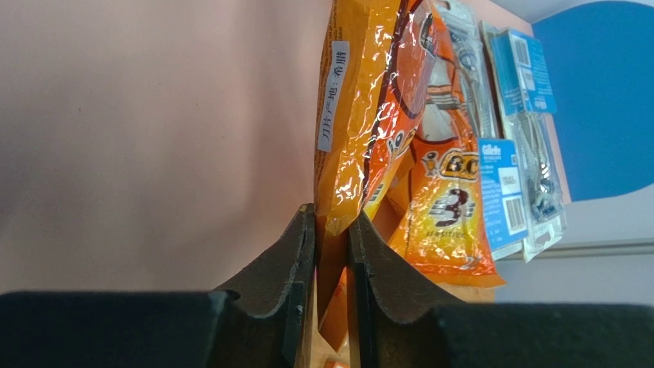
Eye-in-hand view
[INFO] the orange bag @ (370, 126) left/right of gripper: Right
